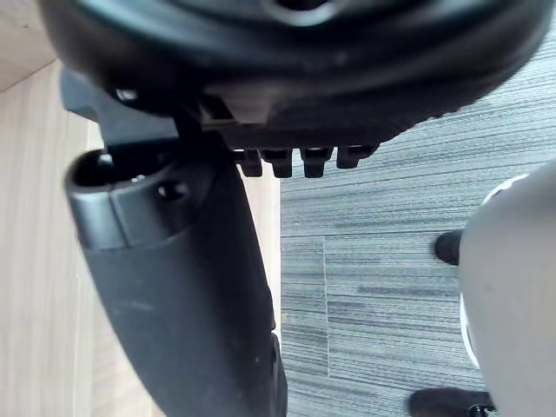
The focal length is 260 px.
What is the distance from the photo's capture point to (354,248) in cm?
61.2

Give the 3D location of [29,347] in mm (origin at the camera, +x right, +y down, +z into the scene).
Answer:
(-276, 148, 276)

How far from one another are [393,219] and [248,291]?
1.886ft

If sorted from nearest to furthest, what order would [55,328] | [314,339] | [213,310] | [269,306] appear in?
1. [213,310]
2. [269,306]
3. [55,328]
4. [314,339]

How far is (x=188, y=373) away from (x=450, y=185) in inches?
24.23

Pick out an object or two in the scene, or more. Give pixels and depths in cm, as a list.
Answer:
- grey carpet [391, 261]: 57.5 cm

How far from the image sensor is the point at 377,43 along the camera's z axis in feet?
0.137

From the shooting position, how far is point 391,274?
572 mm

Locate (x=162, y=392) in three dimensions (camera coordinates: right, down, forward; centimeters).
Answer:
(-3.0, 4.4, 6.3)

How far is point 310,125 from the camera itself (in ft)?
0.208

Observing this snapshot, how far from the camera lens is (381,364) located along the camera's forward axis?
55.9 centimetres

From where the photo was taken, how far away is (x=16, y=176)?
1.065 ft

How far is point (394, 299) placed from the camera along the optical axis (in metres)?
0.564

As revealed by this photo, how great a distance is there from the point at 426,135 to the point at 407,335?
431 mm

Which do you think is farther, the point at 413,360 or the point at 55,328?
the point at 413,360

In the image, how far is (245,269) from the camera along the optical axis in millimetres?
68

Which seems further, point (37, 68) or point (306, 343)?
point (306, 343)

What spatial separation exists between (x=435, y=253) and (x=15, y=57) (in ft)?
2.391
